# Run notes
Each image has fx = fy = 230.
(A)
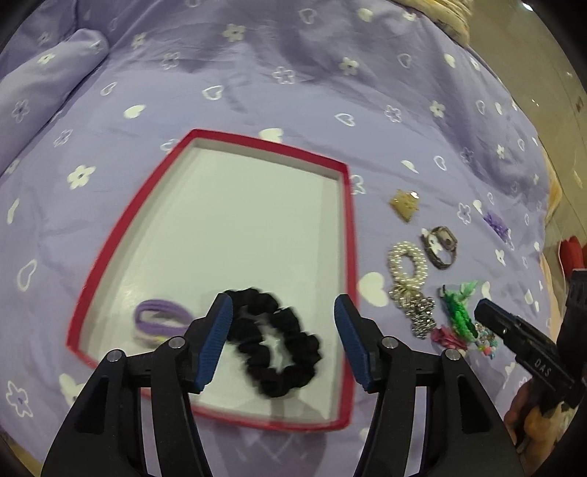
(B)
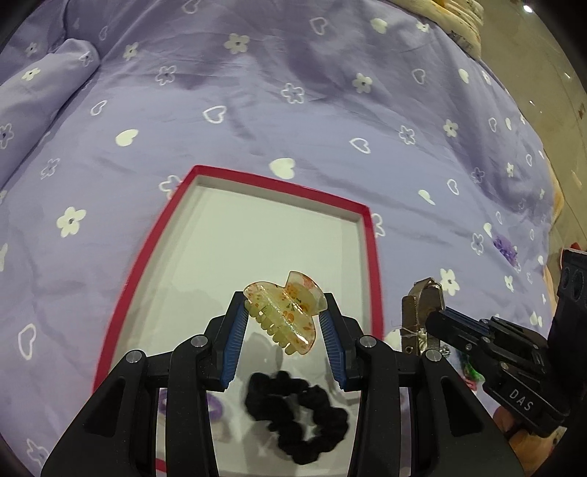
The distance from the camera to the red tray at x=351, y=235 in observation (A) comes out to two hundred thirteen millimetres.
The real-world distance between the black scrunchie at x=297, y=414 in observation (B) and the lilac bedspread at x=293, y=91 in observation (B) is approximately four hundred thirty-six millimetres.
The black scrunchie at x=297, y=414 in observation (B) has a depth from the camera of one hundred thirty-three millimetres.
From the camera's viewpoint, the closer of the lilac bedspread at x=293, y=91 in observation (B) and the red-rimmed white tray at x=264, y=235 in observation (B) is the red-rimmed white tray.
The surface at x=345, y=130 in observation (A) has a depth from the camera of three hundred forty-three millimetres.
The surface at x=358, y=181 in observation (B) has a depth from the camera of three hundred six millimetres.
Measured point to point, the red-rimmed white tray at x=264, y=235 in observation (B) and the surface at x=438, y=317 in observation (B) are one hundred seventy-seven millimetres apart.
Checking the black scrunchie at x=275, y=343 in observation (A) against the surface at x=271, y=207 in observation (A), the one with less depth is the black scrunchie at x=275, y=343 in observation (A).
